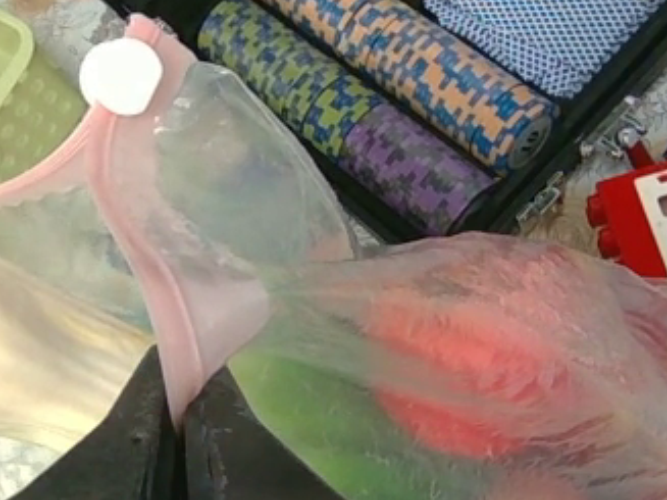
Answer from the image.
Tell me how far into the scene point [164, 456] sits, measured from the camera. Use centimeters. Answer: About 10.0 centimeters from the camera.
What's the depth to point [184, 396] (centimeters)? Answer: Roughly 11.8 centimeters from the viewpoint.
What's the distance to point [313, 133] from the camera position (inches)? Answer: Around 17.3 inches.
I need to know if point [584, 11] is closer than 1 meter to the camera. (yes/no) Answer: yes
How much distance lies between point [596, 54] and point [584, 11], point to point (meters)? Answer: Roughly 0.023 meters in a straight line.
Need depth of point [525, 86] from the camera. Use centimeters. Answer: The depth is 42.3 centimeters.
